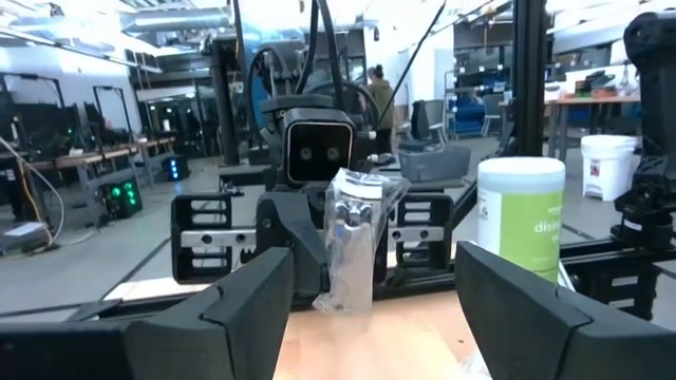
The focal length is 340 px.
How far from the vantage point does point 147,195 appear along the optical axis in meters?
5.110

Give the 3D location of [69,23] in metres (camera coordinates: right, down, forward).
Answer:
(-3.693, -2.310, 4.604)

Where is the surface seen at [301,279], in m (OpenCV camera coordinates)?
(-0.018, 0.040, 0.159)

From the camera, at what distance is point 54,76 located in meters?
4.289

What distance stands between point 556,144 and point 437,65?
2.372 m

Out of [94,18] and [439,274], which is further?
[94,18]

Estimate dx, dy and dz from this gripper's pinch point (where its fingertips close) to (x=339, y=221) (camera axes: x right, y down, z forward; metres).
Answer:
(-0.011, -0.006, 0.049)

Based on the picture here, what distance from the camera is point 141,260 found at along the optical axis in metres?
2.907

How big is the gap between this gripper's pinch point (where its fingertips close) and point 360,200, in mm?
51

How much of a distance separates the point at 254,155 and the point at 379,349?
2.707ft

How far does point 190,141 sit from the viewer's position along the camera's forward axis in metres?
5.535

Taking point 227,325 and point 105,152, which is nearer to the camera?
point 227,325

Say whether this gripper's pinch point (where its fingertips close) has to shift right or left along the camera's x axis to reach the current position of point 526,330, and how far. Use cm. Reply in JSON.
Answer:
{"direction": "right", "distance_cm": 2.9}

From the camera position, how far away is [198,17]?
500.8 centimetres

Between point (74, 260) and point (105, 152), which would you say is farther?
point (105, 152)

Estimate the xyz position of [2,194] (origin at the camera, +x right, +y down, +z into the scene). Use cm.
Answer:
(-355.8, 1.3, 356.8)

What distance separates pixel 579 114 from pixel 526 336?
4915 millimetres

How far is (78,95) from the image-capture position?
4535 mm

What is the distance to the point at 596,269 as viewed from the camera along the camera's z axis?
566 millimetres

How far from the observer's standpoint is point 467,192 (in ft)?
1.769

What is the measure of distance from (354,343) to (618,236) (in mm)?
541

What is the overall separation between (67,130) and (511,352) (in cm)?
525.0

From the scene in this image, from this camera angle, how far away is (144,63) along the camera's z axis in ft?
17.274

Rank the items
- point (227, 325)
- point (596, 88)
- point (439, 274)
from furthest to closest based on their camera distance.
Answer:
point (596, 88)
point (439, 274)
point (227, 325)

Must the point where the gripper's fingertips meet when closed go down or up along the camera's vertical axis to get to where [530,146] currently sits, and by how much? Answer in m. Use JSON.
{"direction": "up", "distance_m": 0.090}

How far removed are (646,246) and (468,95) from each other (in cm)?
551.2

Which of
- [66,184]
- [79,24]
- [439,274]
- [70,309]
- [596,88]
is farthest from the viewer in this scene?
[79,24]
